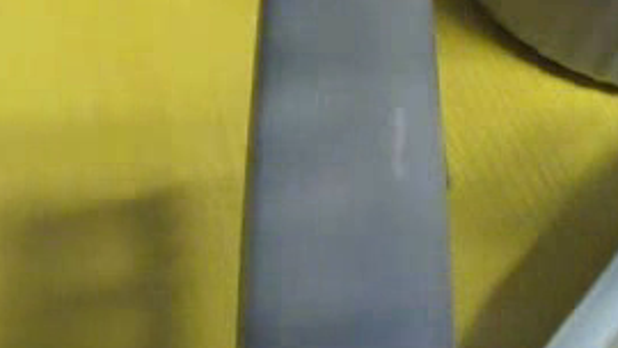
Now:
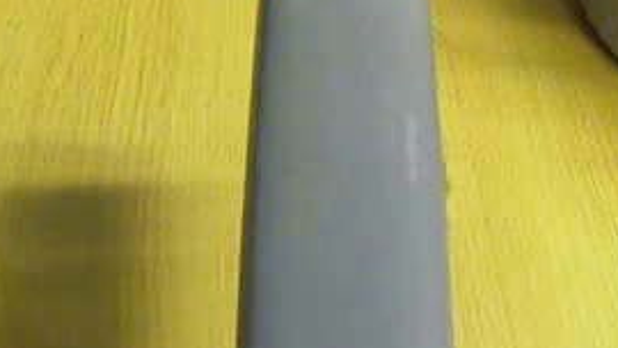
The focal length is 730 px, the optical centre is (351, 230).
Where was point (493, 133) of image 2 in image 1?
hidden
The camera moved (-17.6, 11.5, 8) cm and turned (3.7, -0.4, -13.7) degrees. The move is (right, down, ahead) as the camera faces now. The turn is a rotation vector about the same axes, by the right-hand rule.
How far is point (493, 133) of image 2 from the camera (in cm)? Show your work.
Match in image 1: hidden, so can't triangulate
Depth ≈ 40.6 cm
